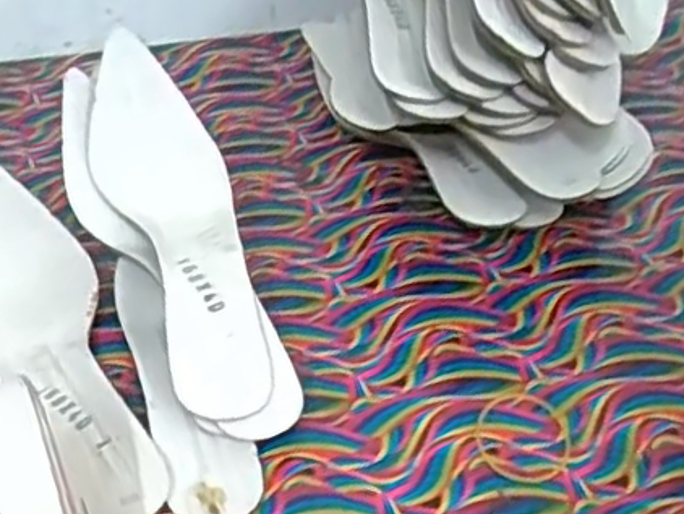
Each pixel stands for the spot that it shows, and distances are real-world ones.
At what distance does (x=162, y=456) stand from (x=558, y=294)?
0.28 metres

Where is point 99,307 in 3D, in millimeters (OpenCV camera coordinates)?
(-151, 31, 605)

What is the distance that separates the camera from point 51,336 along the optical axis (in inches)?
22.51

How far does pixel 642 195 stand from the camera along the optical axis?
2.352 ft

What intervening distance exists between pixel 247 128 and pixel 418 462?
33.2 centimetres

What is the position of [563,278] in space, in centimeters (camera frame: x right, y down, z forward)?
(14.1, 1.4, 64.9)

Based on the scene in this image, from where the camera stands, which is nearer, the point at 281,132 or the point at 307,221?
the point at 307,221

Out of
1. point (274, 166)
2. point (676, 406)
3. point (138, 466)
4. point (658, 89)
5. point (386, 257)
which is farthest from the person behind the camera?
point (658, 89)

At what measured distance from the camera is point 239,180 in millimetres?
720

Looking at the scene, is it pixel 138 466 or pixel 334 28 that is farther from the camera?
pixel 334 28

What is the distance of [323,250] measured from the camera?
0.66 meters

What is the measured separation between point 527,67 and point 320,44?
22.1cm

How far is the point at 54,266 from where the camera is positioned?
1.955ft

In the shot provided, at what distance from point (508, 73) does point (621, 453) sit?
22.6cm

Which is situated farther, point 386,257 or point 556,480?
point 386,257

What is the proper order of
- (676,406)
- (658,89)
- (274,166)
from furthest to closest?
(658,89) > (274,166) > (676,406)

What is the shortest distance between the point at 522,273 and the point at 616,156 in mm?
92

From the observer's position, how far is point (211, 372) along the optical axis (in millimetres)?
526

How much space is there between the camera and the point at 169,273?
0.56 m

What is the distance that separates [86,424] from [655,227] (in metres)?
0.40

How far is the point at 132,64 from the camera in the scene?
611 millimetres

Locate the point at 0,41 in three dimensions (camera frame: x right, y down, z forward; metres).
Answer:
(-0.289, -0.183, 0.826)

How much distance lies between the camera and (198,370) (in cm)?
52.6
